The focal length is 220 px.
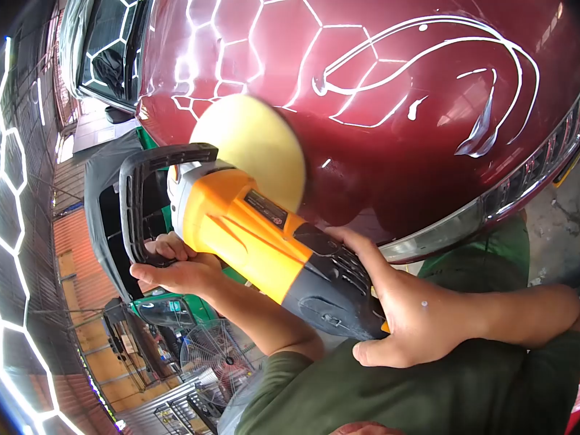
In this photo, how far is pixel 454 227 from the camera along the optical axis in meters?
0.372

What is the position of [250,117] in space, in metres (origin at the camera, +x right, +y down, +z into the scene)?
(-0.055, -0.138, 0.284)

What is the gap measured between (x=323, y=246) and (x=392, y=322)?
0.090 m

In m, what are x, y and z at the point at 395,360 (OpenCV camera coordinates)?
(0.080, 0.111, 0.133)

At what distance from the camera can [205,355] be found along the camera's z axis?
8.548ft

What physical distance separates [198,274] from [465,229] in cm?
50.1

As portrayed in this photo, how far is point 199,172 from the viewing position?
0.211 metres

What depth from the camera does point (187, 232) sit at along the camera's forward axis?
0.706 ft

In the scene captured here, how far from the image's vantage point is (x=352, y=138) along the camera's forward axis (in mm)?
345

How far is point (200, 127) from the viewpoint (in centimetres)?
34.0

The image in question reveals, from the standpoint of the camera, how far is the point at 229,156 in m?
0.314

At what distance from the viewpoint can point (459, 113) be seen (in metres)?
0.258

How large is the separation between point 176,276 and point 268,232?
14.7 cm

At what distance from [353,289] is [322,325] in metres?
0.044

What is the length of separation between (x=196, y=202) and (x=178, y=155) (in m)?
0.051

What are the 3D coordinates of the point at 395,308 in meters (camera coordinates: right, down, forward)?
(0.085, 0.074, 0.157)

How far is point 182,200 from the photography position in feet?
0.681
